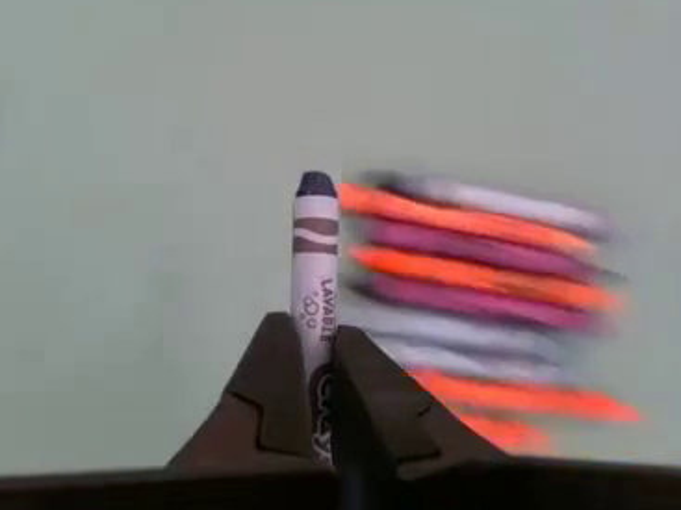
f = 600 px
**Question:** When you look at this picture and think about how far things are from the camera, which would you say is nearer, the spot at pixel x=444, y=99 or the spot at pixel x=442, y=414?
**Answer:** The spot at pixel x=442, y=414.

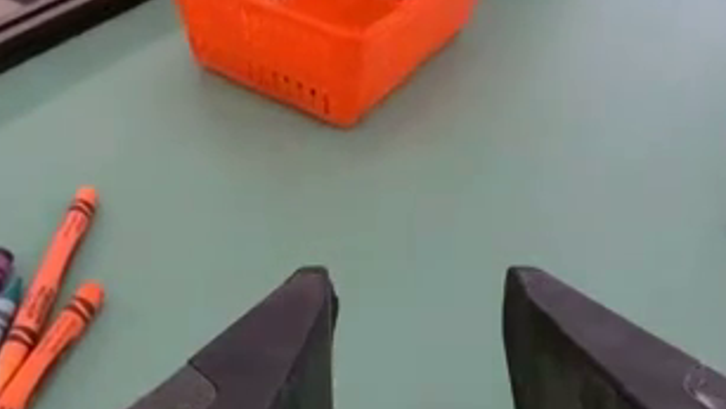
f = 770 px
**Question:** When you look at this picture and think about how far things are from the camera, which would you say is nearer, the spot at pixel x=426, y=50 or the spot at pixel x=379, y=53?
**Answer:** The spot at pixel x=379, y=53.

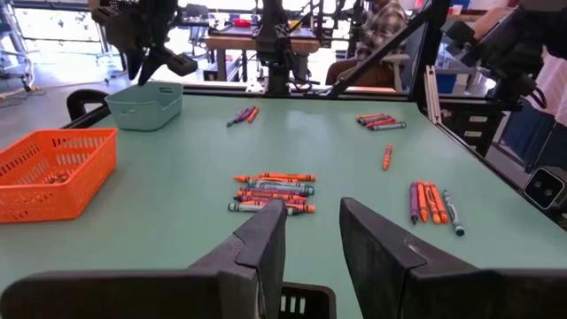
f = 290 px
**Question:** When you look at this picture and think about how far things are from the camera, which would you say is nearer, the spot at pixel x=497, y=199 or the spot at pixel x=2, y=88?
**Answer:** The spot at pixel x=497, y=199.

